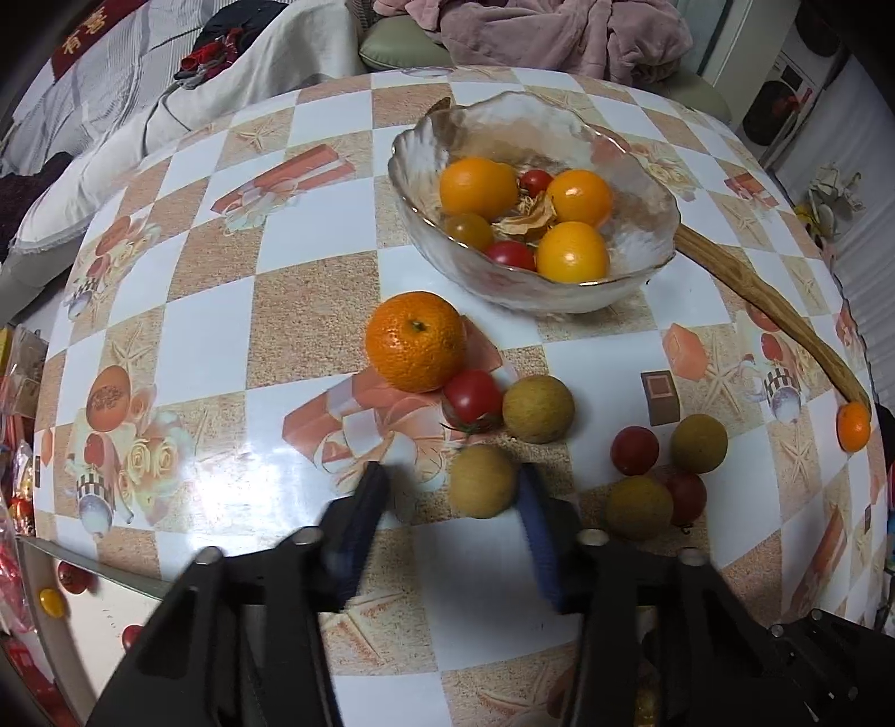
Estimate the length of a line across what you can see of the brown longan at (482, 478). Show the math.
True span ~ 2.6 cm
Edges: (480, 518), (485, 443)
Span in pixels = sqrt((485 - 480)**2 + (518 - 443)**2) = 75 px
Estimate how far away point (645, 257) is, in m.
0.125
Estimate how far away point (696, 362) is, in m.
0.145
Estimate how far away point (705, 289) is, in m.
0.161
